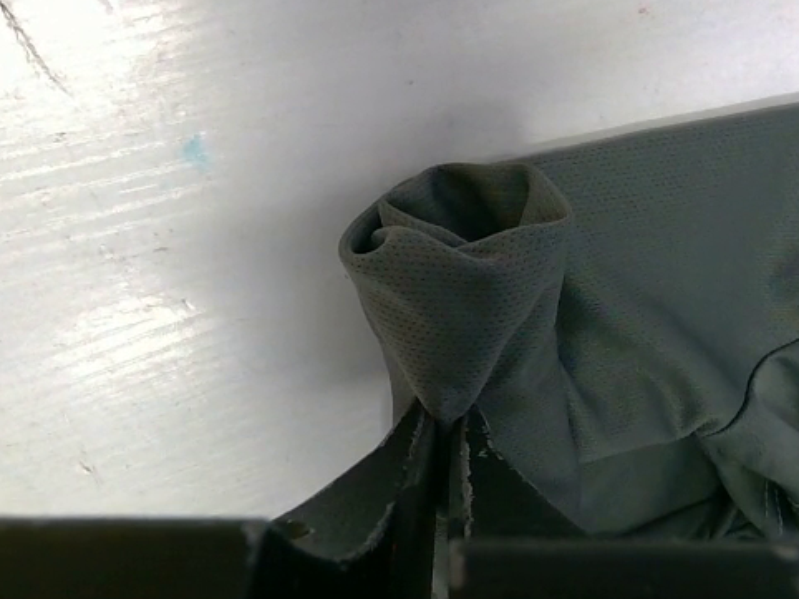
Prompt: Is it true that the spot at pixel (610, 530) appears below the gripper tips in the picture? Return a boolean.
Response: True

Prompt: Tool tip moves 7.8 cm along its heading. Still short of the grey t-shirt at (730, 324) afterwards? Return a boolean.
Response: False

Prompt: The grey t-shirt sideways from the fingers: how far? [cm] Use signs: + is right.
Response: 8

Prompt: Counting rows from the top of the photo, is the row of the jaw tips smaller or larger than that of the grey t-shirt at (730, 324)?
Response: Larger

